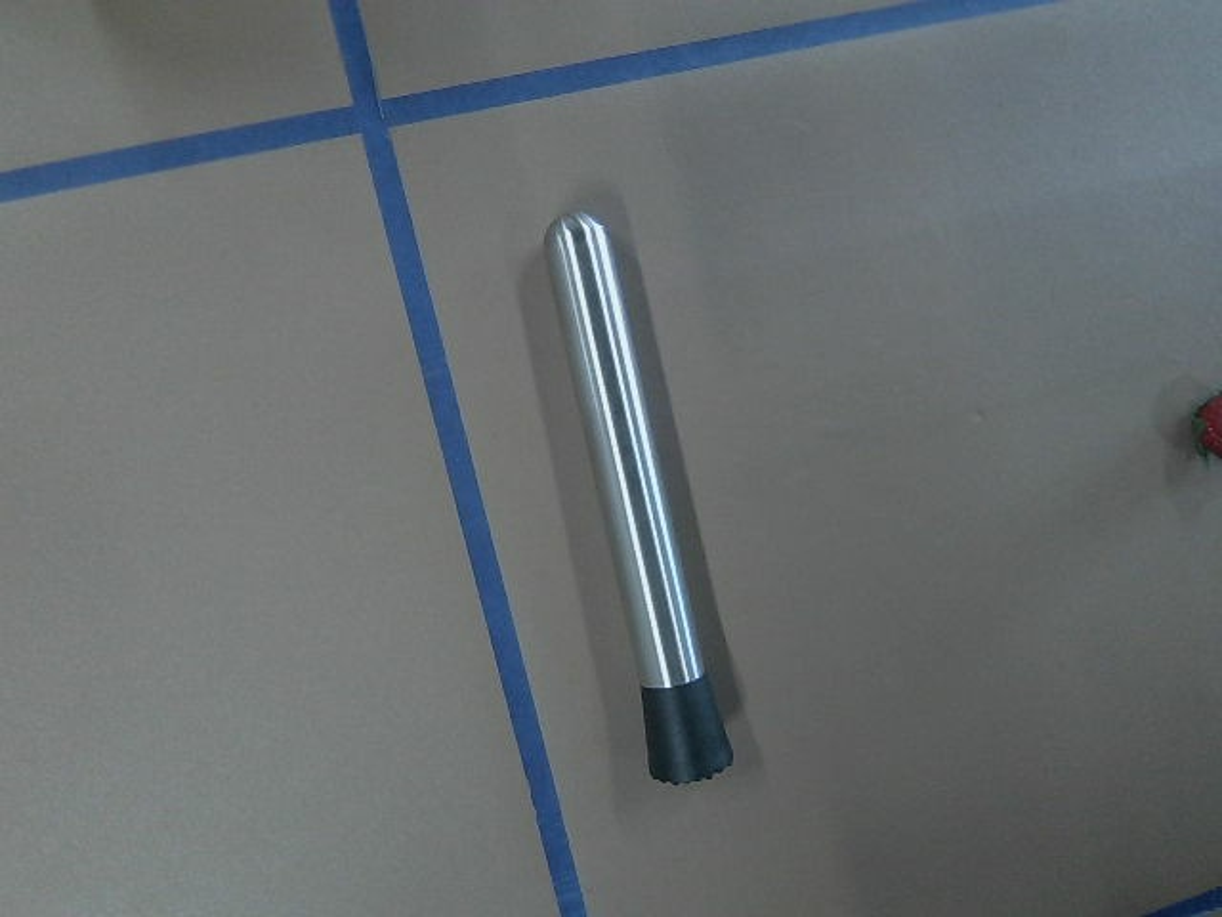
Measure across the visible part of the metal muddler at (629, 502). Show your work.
Actual size ≈ 20.6 cm
Endpoints: (561, 218), (695, 778)
Size in pixels = √((695 − 561)² + (778 − 218)²) = 576 px
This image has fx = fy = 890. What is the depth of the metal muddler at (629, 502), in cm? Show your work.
Depth = focal length × actual size / size in pixels = 890 × 20.6 / 576 = 31.8 cm
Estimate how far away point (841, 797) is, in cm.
35.9
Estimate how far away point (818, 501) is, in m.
0.350
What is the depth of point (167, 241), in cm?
30.6
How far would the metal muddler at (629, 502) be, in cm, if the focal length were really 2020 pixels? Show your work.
Depth = focal length × actual size / size in pixels = 2020 × 20.6 / 576 = 72.2 cm
